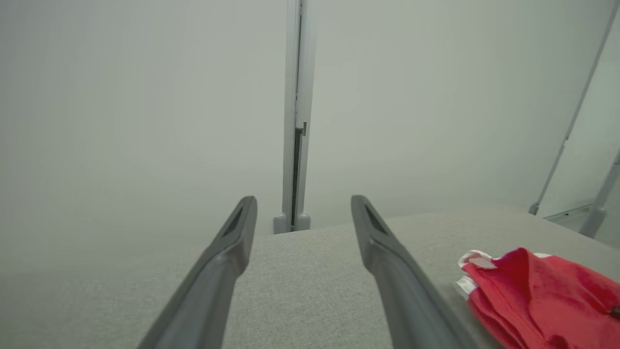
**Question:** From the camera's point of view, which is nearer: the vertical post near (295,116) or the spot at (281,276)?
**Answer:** The spot at (281,276).

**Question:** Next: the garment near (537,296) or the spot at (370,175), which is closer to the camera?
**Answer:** The garment near (537,296).

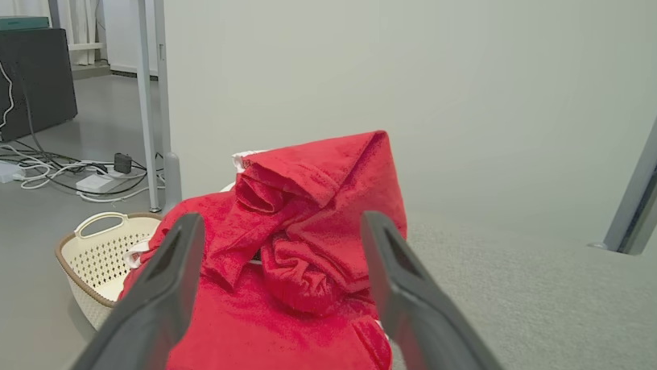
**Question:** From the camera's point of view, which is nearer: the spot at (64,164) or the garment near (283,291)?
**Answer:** The garment near (283,291).

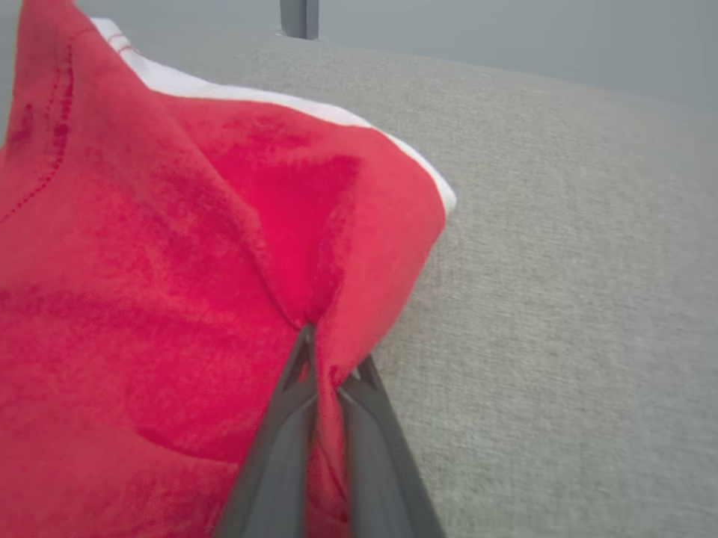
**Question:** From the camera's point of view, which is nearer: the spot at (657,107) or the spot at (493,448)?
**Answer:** The spot at (493,448).

